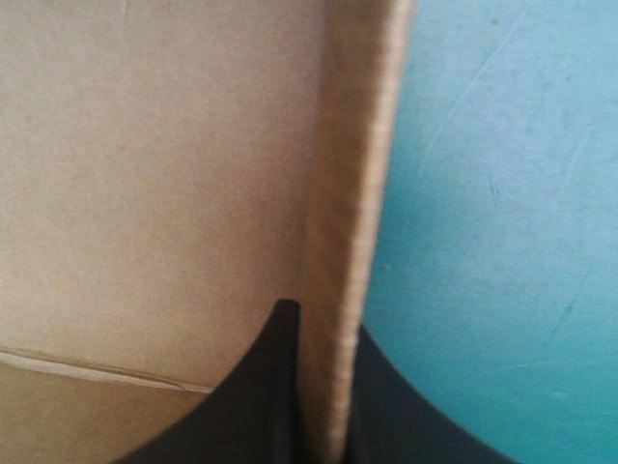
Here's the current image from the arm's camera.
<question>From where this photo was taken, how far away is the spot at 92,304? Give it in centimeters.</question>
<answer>Approx. 19.3 cm.</answer>
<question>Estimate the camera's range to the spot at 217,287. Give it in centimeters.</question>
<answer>Approx. 18.7 cm.</answer>
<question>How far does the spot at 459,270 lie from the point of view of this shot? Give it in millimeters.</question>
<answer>Approx. 180 mm.</answer>
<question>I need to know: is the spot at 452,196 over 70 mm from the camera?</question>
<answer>Yes.</answer>
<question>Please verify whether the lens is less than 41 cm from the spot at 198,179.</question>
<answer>Yes.</answer>
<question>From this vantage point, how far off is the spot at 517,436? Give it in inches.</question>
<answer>Approx. 7.6 in.</answer>
